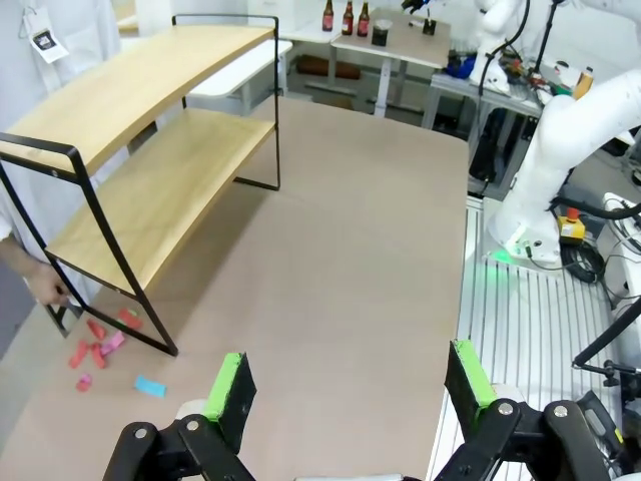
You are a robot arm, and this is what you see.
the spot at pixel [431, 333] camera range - 556 millimetres
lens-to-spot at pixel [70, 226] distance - 442 millimetres
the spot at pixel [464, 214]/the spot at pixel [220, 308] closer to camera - the spot at pixel [220, 308]
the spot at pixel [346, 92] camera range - 3011 millimetres
